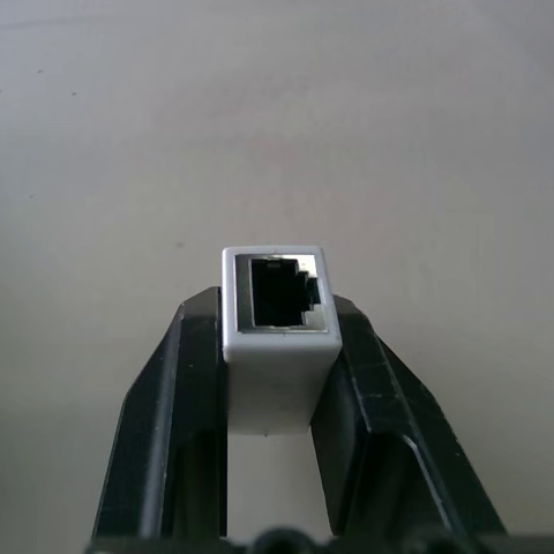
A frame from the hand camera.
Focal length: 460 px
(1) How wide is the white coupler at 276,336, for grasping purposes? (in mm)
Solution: Approximately 18 mm
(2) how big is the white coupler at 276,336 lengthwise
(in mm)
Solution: Approximately 36 mm
